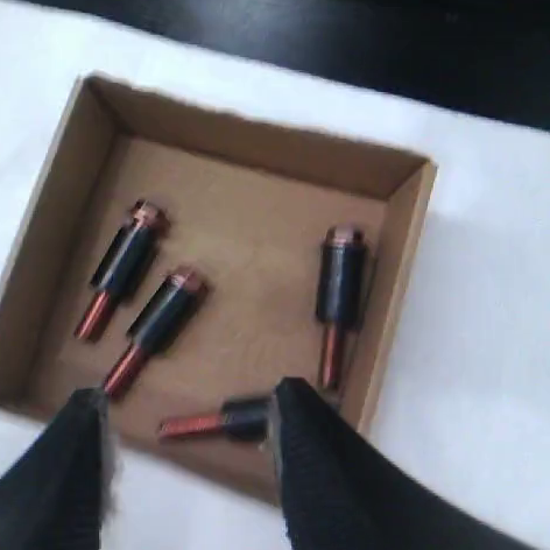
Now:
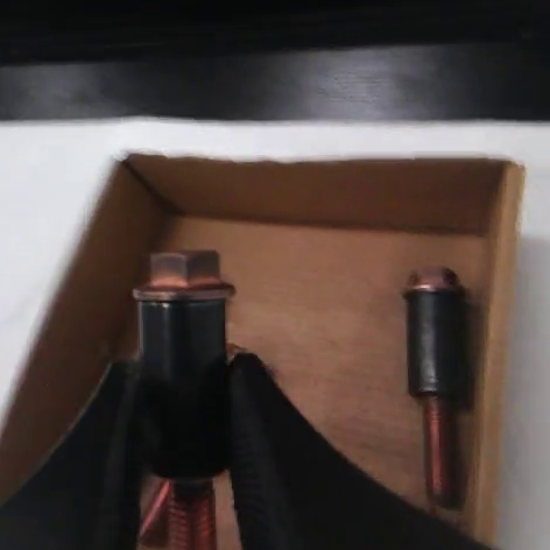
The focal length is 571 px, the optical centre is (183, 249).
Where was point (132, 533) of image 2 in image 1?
on the gripper
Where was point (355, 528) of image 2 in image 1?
on the gripper
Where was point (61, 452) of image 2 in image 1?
on the gripper
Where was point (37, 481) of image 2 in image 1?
on the gripper
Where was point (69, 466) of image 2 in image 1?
on the gripper
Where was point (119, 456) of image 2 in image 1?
on the gripper
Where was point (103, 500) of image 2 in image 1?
on the gripper
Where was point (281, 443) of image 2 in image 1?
on the gripper
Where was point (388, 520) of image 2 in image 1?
on the gripper
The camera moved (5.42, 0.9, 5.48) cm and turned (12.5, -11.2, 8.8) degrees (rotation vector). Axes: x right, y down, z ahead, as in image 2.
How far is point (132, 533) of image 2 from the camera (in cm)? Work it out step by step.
Match in image 1: it moves with the camera, so can't triangulate
Depth by eye ≈ 11.0 cm
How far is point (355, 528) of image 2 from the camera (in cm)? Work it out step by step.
Match in image 1: it moves with the camera, so can't triangulate
Depth by eye ≈ 6.8 cm
